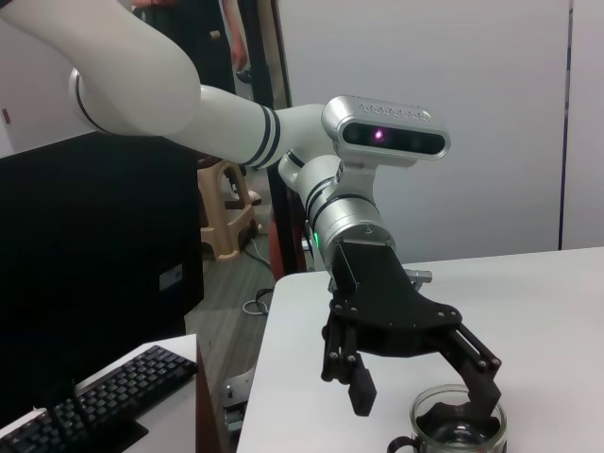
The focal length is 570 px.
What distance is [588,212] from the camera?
86.3cm

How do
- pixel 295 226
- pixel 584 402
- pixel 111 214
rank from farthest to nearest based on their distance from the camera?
pixel 295 226 → pixel 111 214 → pixel 584 402

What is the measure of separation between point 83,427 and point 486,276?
24.00 inches

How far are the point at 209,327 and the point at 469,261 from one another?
4.846 feet

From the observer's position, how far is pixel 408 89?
31.40 inches

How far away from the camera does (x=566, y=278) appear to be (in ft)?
2.302

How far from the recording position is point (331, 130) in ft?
1.460

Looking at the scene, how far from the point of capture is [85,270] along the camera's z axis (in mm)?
771

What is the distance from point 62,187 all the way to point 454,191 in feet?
1.795

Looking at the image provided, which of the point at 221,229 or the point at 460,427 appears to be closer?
the point at 460,427

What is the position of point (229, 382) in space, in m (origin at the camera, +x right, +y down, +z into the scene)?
(-0.240, 0.470, 1.770)

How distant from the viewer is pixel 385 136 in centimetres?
44.9

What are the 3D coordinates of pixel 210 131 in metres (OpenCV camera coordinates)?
(-0.079, -0.081, 0.468)

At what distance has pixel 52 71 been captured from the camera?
1503 mm

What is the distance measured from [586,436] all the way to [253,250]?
7.274 feet

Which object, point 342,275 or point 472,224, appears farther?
point 472,224

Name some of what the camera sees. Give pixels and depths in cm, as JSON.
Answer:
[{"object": "black keyboard", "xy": [85, 414], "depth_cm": 84.3}]

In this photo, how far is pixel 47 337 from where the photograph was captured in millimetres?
756
